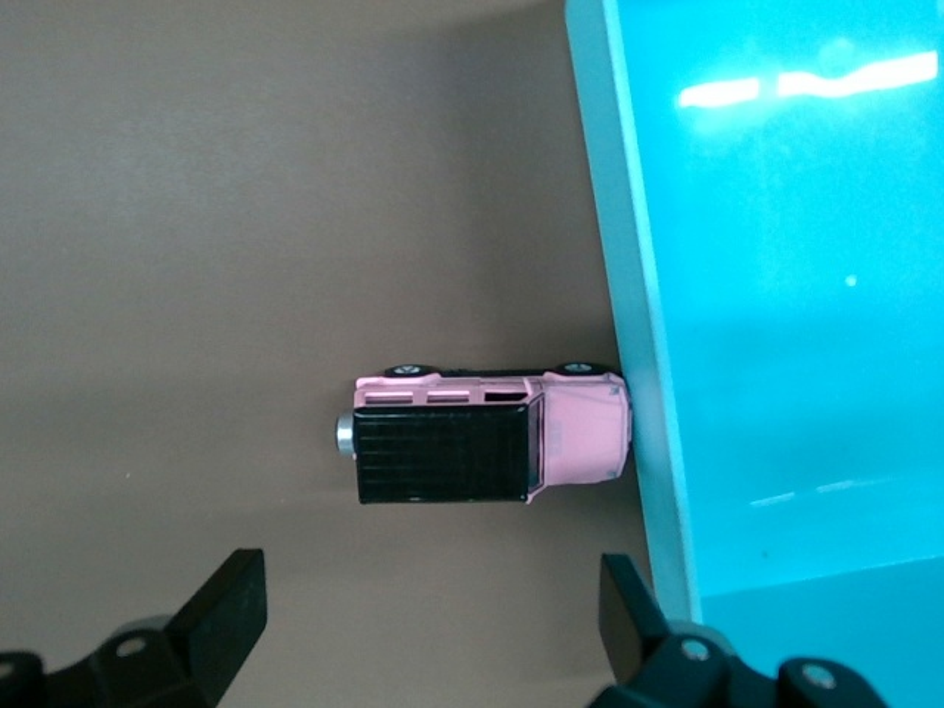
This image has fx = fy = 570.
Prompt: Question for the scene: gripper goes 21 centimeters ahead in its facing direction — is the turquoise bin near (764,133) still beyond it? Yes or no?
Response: no

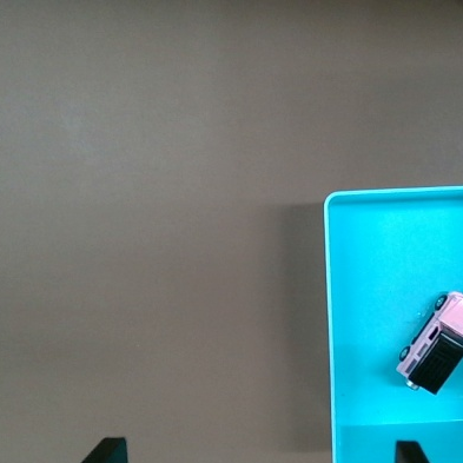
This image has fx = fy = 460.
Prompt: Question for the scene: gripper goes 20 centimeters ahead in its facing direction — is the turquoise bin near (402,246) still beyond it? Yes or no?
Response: yes

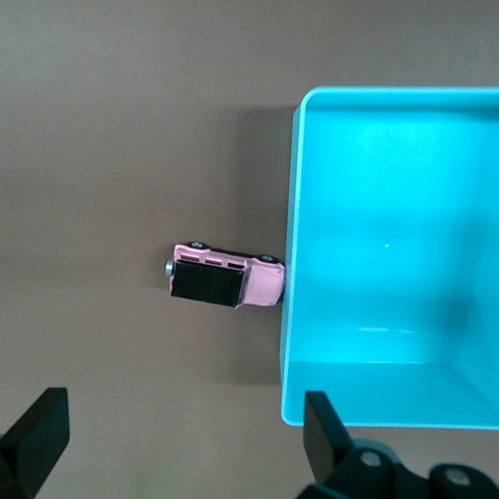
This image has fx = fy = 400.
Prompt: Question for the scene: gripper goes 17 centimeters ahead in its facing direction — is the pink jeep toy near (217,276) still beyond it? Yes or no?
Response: yes

